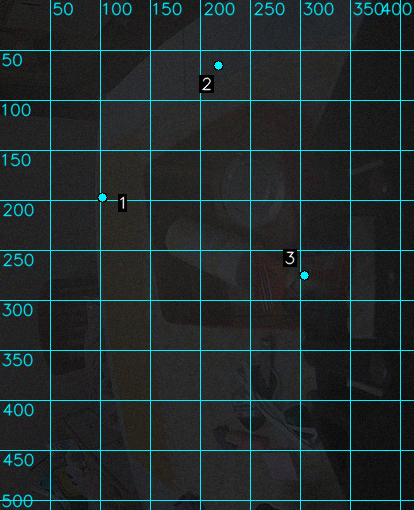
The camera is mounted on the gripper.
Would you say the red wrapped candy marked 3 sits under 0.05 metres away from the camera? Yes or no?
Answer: no
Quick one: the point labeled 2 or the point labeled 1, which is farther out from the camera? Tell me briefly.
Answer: The point labeled 1, I'd say.
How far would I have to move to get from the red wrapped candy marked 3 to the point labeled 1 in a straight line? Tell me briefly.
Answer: approx 0.509 metres
